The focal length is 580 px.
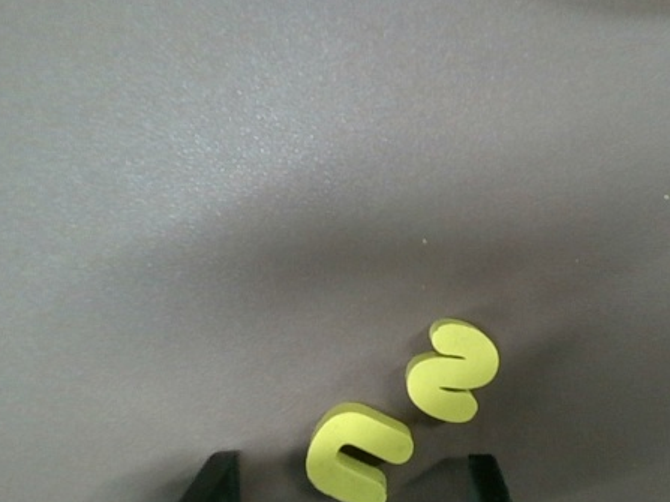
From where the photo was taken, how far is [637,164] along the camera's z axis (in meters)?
0.145

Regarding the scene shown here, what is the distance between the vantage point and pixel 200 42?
145mm

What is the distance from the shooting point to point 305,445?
153 millimetres

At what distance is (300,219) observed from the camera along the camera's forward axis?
0.148 meters

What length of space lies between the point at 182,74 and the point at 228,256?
0.151ft

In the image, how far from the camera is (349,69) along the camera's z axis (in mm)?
145

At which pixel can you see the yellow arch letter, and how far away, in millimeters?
(330, 462), 146 millimeters

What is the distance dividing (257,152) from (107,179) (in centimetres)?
3.7

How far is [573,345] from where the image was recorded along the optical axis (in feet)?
0.488

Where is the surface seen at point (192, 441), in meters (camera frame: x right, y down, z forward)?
(-0.037, 0.049, 0.153)

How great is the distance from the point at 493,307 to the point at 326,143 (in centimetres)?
6.0

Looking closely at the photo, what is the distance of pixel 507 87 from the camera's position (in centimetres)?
14.4

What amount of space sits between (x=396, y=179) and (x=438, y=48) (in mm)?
34

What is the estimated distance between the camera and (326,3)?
14.3 cm

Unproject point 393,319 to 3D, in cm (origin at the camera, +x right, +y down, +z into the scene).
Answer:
(1.5, 1.8, 14.9)
